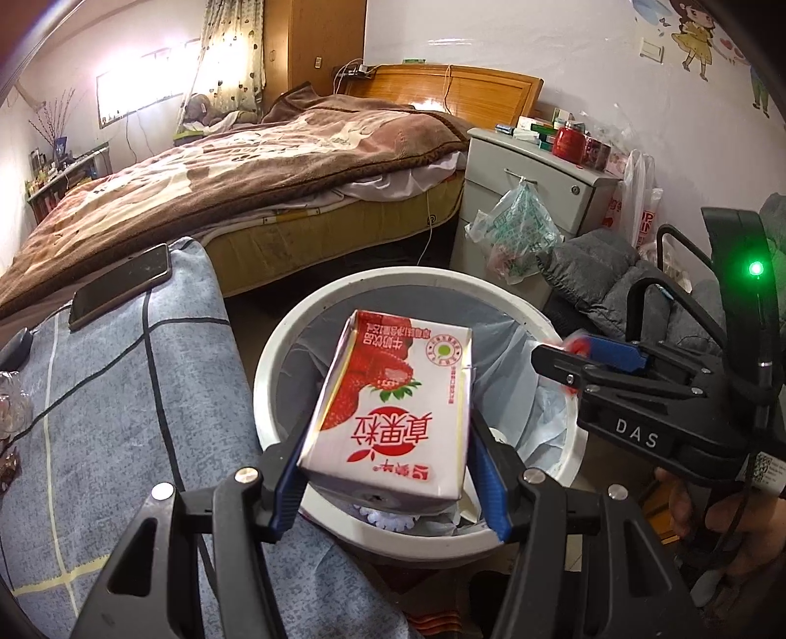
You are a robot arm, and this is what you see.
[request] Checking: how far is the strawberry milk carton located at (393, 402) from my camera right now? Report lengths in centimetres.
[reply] 10.0 centimetres.
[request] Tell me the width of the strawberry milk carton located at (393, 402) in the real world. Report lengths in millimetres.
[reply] 50 millimetres.
